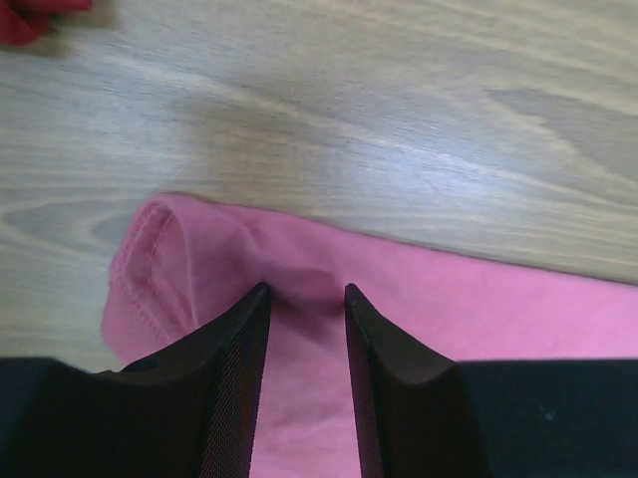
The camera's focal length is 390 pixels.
| distance camera to the point at column 327, row 327 | 164 millimeters |
| camera depth of the point at column 106, row 229 | 139 millimeters |
| depth to the point at column 490, row 128 | 160 millimeters |
| the point at column 341, row 313 camera range | 163 millimeters |
| measured depth of the point at column 616, row 322 | 195 millimeters |
